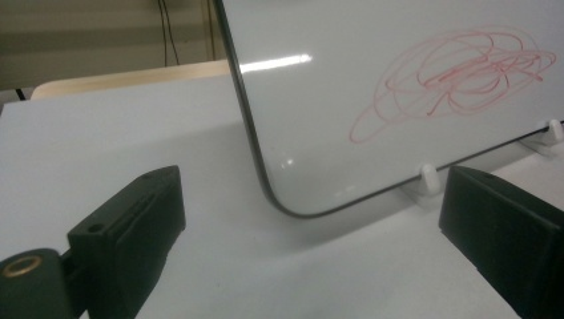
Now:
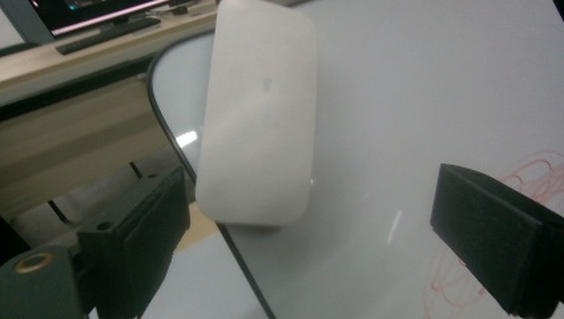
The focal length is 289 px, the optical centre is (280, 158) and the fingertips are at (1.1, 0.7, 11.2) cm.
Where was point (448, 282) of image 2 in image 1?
[402, 89]
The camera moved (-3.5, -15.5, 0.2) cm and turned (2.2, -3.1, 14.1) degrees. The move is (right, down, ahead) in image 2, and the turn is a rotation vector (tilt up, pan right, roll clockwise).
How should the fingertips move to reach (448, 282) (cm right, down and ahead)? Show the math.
Same point in image 1: (402, 89)
Lens distortion: small
Corrected for the turn = (402, 89) rotated by (-2.2, 3.1, -14.1) degrees = (400, 69)
Disparity in y = 69 - 282 = -213 px
Pixels from centre = 69 - 158 = -89 px
Depth = (focal length * move down - pixels from centre * move ahead) / disparity = (289 * (-15.5) - (-89) * 0.2) / (-213) = (-4479.5 - (-17.8)) / (-213) = -4461.7 / (-213) = 20.9 cm
Right of the camera: about 12.3 cm
Down from the camera: about 9.1 cm
Offset = (right, down, depth) - fingertips = (12.3, 9.1, 20.9) - (1.1, 0.7, 11.2) = (11.2, 8.4, 9.7) cm
Is that point where the fingertips would close? no
